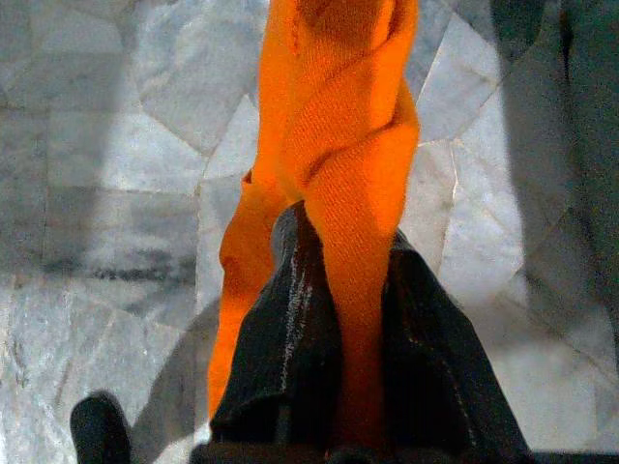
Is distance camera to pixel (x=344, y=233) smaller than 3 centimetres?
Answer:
No.
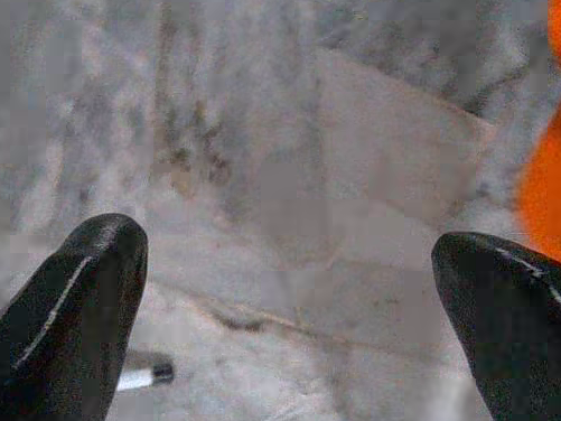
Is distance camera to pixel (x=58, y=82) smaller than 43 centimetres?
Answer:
No.
